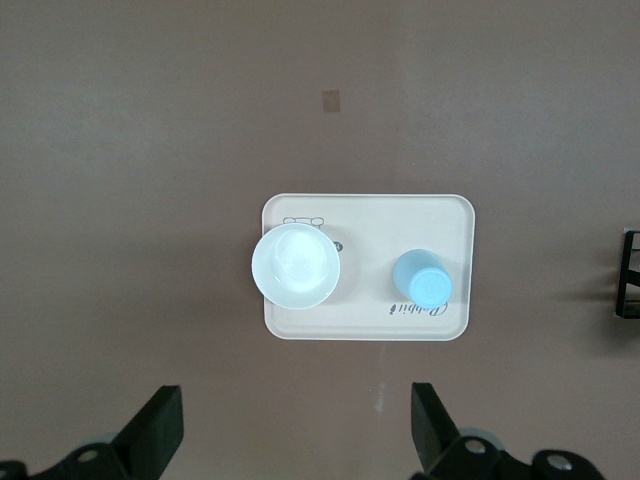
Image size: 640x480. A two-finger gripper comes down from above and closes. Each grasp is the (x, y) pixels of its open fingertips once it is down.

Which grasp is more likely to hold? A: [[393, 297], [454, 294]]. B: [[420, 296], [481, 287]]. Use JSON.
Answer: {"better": "A", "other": "finger_hits_object"}

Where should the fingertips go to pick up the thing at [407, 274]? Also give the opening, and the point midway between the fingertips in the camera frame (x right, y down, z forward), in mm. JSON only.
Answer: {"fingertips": [[399, 298], [445, 260]], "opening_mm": 79, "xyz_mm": [132, 47, 518]}

